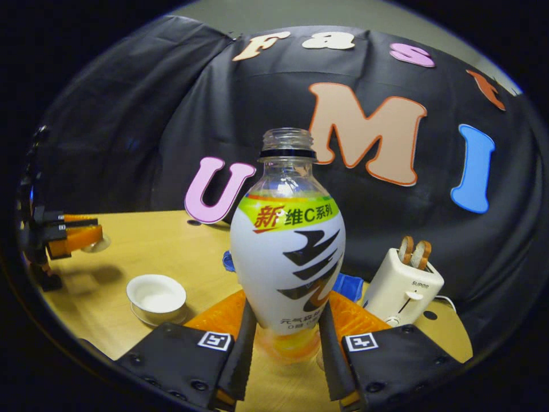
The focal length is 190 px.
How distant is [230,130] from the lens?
30.75 inches

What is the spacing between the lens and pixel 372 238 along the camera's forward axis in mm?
527

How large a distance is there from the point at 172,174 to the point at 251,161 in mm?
452

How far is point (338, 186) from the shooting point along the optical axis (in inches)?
21.79

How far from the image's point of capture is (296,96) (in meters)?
0.566

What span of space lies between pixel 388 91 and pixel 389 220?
496 mm

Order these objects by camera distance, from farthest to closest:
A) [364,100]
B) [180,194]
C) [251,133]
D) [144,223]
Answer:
[180,194] → [251,133] → [144,223] → [364,100]

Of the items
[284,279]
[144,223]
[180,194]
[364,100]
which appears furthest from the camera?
[180,194]

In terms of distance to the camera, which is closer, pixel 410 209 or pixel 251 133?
pixel 410 209

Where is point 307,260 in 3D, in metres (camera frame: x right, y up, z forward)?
(0.014, -0.027, 0.075)

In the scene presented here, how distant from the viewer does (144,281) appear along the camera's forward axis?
0.722ft

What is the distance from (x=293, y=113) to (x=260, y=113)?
0.534ft

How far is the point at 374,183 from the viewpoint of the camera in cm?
49.5

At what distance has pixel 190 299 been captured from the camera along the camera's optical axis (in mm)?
293

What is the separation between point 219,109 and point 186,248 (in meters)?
0.751

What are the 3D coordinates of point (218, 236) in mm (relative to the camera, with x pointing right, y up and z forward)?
(-218, -131, 674)

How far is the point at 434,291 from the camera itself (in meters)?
0.209

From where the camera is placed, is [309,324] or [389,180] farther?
[389,180]

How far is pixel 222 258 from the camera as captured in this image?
0.515 meters

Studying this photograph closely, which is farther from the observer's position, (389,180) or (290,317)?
(389,180)

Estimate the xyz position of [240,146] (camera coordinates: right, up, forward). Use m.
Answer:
(-0.154, 0.298, 0.763)

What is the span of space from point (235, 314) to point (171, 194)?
3.066 ft

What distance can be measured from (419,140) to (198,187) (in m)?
0.913
